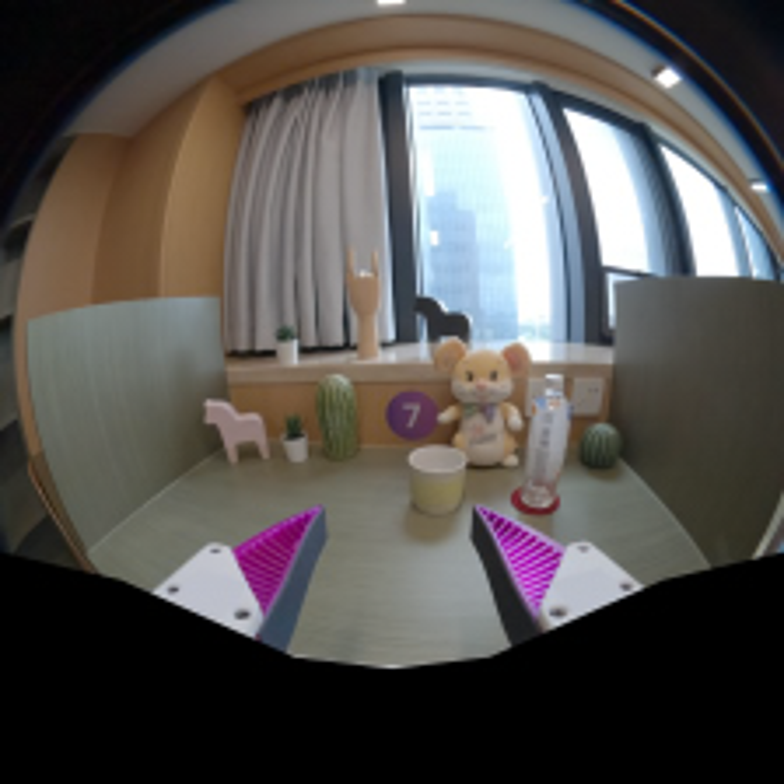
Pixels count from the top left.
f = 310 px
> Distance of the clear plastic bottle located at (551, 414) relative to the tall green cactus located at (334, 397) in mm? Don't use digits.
four hundred fourteen millimetres
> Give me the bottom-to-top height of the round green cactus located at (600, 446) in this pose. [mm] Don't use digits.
eighty-six millimetres
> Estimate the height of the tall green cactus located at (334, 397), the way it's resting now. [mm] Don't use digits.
one hundred seventy-three millimetres
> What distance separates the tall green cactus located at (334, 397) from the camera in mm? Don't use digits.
six hundred twenty-one millimetres
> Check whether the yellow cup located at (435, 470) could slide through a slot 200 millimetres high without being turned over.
yes
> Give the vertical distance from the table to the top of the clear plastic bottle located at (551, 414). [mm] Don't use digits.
two hundred eight millimetres
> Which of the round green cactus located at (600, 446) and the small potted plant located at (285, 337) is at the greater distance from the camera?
the small potted plant
